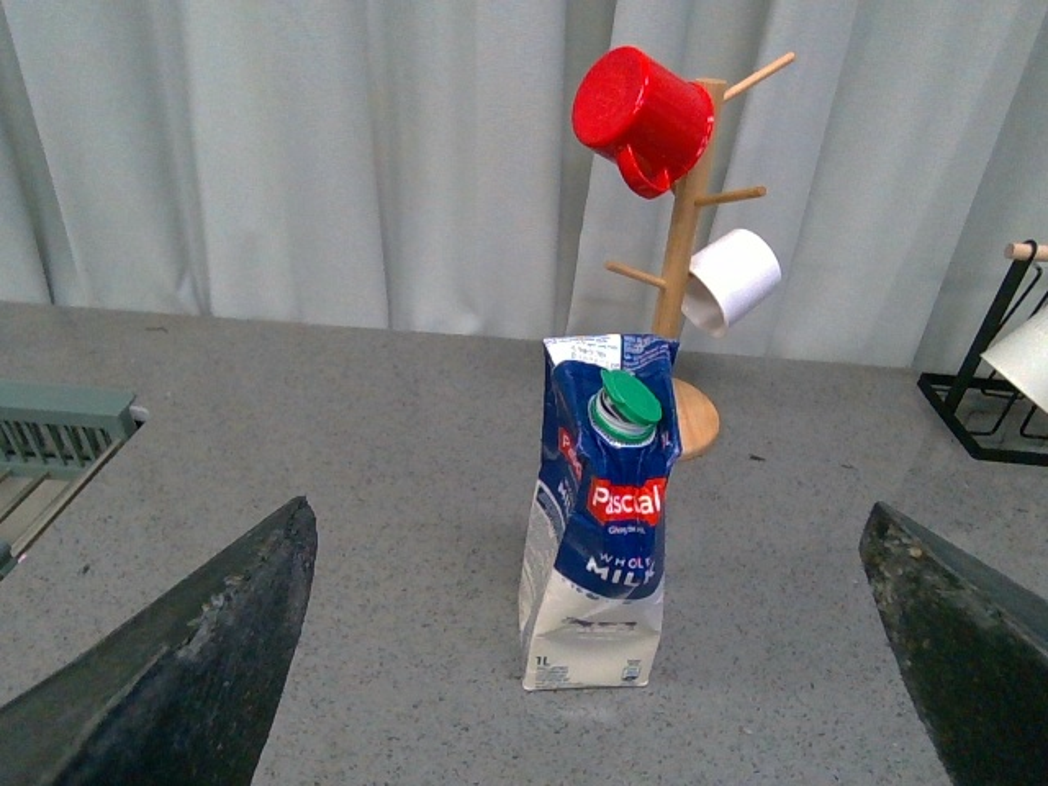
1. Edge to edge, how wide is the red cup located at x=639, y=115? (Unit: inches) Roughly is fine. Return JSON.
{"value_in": 4}
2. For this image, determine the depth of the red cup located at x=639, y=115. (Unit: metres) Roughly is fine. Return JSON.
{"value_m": 0.40}
